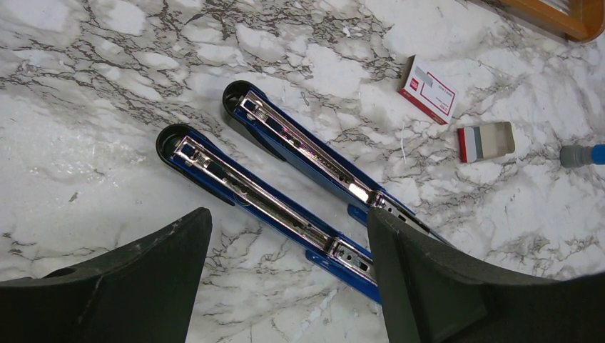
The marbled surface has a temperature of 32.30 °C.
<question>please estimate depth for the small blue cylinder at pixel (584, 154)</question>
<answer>~0.41 metres</answer>
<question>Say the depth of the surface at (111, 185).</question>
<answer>~0.19 metres</answer>
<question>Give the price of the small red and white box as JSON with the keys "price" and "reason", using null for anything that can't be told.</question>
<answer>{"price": null, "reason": "The photo doesn't show what the box cost."}</answer>
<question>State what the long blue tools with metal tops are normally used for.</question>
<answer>Stapling sheets of paper together</answer>
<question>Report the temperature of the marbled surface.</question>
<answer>32.30 °C</answer>
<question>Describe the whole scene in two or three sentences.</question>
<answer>Two long blue staplers lie side by side at an angle on a white and grey marbled surface, with dark gripper fingers at the bottom of the view. Two small boxes with red on them sit to the right, and a blue object is partly visible at the right edge. Part of an orange-brown object shows in the top right corner.</answer>
